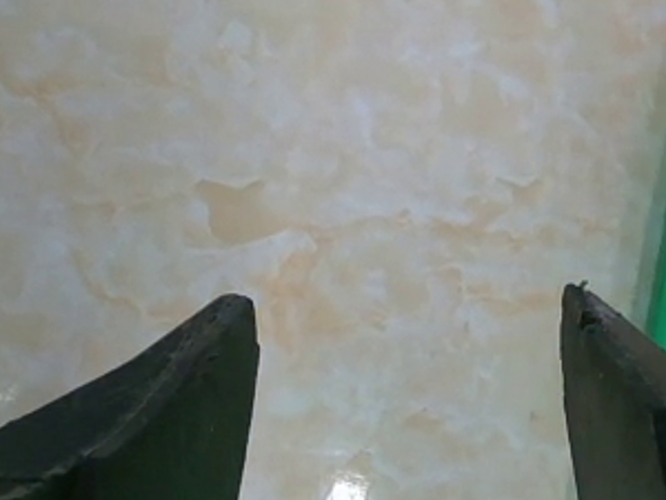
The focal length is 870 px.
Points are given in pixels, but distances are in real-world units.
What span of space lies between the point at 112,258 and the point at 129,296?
1.7cm

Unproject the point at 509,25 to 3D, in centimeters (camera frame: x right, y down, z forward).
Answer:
(9.4, -11.9, 44.9)

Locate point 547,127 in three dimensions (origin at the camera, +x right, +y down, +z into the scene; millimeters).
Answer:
(113, -64, 447)

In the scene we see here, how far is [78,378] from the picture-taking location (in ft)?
1.117

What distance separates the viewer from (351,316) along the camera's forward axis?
1.268ft

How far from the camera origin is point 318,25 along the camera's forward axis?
40.6 centimetres

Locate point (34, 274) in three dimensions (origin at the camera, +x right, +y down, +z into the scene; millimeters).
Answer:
(-113, 9, 341)

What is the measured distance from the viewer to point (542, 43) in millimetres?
456

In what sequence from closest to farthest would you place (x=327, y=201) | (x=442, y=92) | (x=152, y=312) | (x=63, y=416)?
(x=63, y=416) < (x=152, y=312) < (x=327, y=201) < (x=442, y=92)

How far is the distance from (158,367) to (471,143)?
0.337 metres

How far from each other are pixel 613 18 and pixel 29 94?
0.317 m

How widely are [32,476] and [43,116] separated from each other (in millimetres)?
300

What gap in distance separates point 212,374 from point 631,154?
39.8 cm

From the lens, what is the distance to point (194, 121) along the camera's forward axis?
376mm

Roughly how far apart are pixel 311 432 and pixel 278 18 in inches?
7.32

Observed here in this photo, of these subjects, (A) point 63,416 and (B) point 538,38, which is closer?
(A) point 63,416

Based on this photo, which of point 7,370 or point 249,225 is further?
point 249,225

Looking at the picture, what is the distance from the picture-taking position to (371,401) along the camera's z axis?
383 millimetres

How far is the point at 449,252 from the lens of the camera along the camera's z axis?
41.1 centimetres

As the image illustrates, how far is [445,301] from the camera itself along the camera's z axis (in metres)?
0.405

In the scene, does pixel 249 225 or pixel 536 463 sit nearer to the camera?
pixel 249 225

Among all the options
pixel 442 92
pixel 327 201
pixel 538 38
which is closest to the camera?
pixel 327 201

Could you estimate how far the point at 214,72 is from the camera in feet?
1.255
